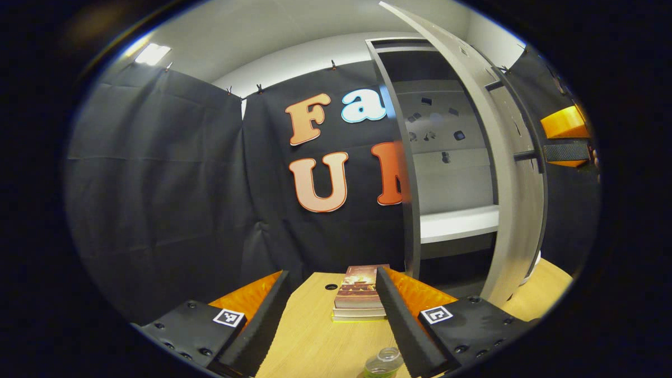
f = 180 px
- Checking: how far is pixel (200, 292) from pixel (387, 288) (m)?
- 0.890 m
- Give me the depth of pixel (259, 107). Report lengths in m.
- 0.969 m
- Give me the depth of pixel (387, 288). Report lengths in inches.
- 4.2 in
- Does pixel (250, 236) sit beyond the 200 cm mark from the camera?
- No
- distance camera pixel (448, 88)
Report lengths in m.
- 0.531 m
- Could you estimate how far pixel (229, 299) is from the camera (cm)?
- 7.9 cm
